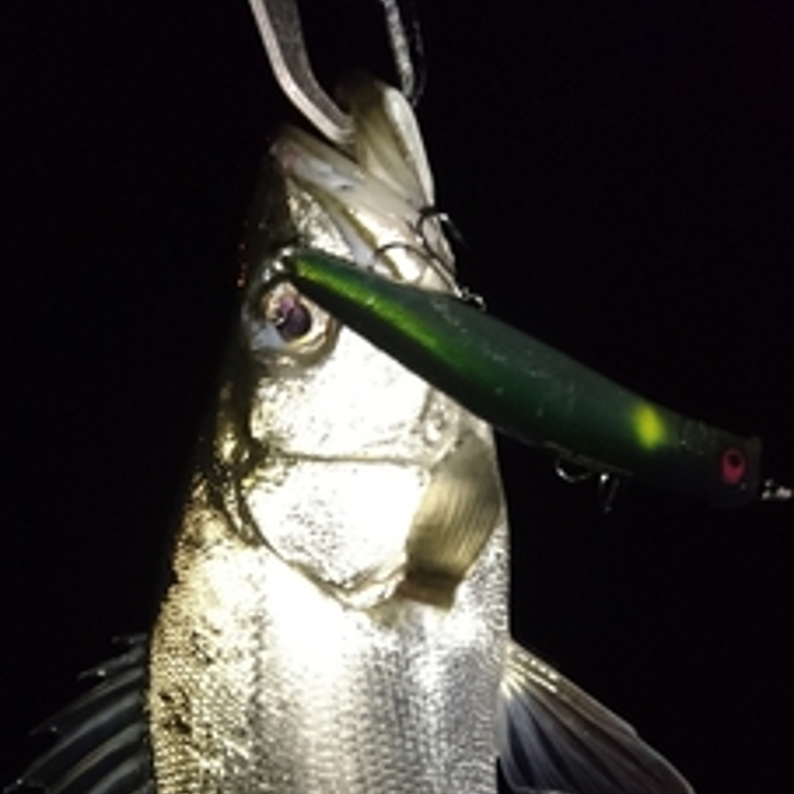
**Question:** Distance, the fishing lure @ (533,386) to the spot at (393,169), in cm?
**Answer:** 12.9 centimetres

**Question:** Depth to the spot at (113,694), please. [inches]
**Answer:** 17.9 inches

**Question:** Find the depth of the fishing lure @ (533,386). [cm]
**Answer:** 30.9 centimetres

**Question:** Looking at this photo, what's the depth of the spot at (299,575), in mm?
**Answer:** 422 millimetres

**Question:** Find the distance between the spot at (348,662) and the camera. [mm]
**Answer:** 419 millimetres

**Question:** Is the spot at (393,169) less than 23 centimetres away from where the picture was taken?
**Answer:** nope

